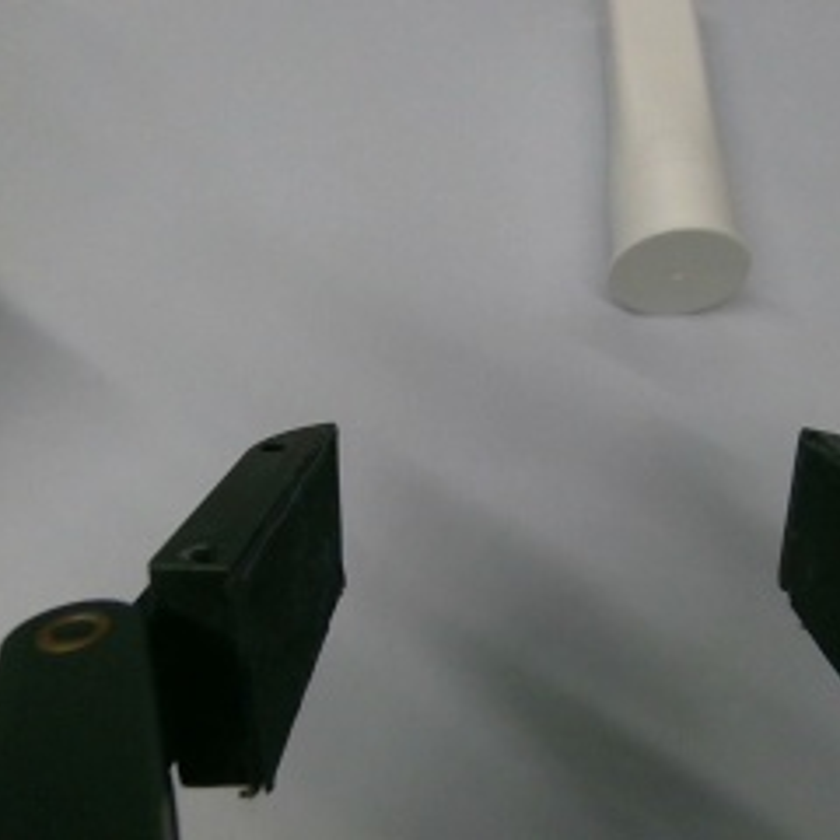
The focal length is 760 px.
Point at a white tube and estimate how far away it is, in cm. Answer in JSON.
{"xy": [677, 271], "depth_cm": 14.7}
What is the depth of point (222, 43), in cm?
19.6
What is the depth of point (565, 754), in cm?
12.5
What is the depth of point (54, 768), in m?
0.050
